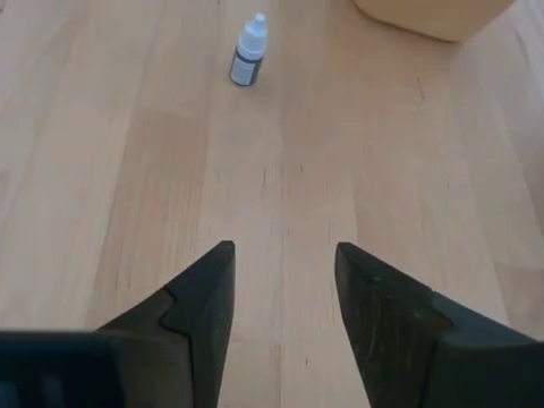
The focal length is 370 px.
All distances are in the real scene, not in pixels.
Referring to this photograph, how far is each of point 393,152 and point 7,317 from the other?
0.783 feet

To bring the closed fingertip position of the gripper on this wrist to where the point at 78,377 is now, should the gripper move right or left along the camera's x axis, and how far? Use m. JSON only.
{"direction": "left", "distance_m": 0.022}

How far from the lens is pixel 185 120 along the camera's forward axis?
0.22 m

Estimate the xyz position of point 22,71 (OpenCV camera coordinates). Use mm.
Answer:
(-147, -78, 207)

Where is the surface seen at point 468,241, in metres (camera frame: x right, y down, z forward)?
(0.124, 0.024, 0.240)

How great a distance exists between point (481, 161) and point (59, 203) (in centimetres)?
27.8

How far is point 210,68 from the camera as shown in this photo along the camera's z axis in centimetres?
24.6

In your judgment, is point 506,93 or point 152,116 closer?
point 152,116

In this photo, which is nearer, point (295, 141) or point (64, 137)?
point (64, 137)

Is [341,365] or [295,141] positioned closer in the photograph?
[341,365]

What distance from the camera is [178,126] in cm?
21.9

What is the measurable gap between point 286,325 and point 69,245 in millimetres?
113

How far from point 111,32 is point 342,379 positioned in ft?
0.82

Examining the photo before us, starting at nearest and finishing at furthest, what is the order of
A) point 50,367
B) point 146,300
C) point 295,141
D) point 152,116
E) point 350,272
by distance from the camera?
point 50,367 → point 146,300 → point 350,272 → point 152,116 → point 295,141

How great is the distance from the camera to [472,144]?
0.923 ft

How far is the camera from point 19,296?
15.6 cm

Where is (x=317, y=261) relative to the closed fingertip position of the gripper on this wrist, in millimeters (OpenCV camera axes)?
(21, 13, 96)

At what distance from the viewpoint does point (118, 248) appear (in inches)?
6.99

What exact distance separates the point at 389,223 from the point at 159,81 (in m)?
0.17

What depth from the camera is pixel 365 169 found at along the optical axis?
0.24 meters

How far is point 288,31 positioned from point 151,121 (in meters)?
0.14

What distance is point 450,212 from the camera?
9.72 inches

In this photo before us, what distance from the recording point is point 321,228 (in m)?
0.21

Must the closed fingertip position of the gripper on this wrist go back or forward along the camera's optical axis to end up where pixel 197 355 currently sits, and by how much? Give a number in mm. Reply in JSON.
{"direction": "back", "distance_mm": 43}

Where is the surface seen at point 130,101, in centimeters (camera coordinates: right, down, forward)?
(-8.6, -6.2, 21.8)

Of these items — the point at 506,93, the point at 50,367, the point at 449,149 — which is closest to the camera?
the point at 50,367

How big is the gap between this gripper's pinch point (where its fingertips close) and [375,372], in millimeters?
39
